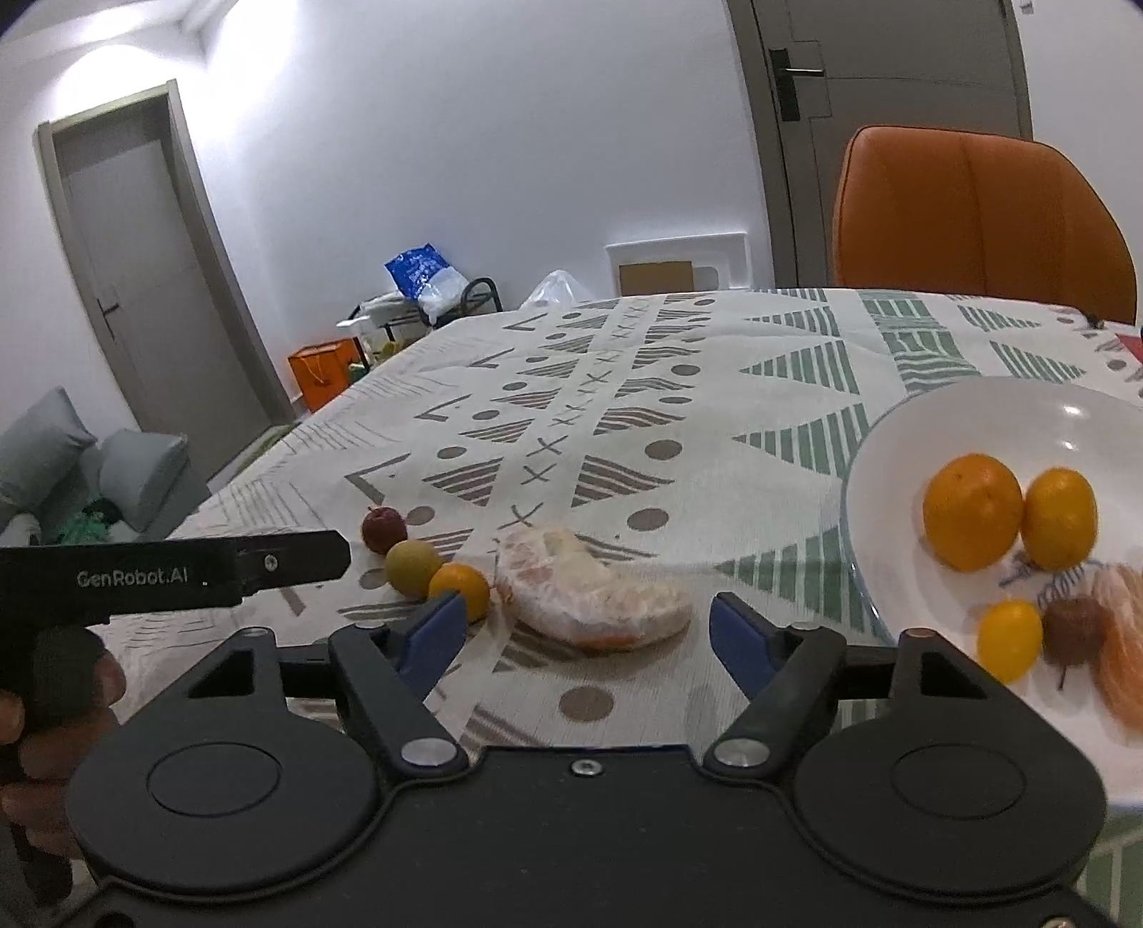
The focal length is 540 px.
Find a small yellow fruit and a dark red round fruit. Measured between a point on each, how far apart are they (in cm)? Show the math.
Small yellow fruit: pixel (466, 575), depth ≈ 20.7 cm
Dark red round fruit: pixel (383, 527), depth ≈ 25.5 cm
Difference in the image plane ≈ 5.6 cm
Depth difference = 25.5 - 20.7 = 4.8 cm
Distance = √(difference in the image plane² + depth difference²) = √(5.6² + 4.8²) = 7.4 cm
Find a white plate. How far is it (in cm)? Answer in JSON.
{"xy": [1037, 427], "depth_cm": 18.2}
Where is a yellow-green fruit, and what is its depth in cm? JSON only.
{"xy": [411, 562], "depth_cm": 22.3}
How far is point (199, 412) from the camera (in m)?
2.134
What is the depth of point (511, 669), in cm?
18.7
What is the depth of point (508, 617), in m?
0.208
